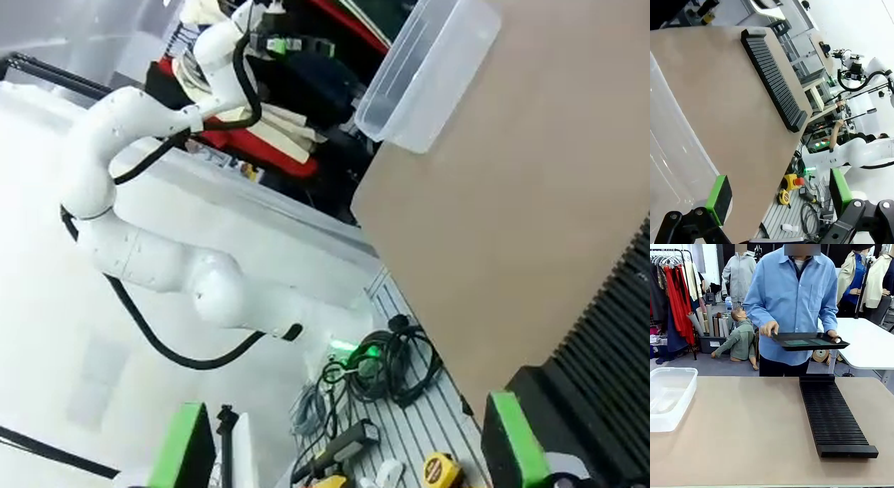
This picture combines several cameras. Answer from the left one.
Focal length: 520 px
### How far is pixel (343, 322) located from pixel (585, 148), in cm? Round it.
66 centimeters

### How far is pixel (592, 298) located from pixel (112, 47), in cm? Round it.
589 centimeters

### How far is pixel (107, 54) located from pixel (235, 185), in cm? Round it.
391 centimeters

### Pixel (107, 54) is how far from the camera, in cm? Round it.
510 centimeters

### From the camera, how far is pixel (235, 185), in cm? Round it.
229 centimeters

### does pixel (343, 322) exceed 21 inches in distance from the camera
yes

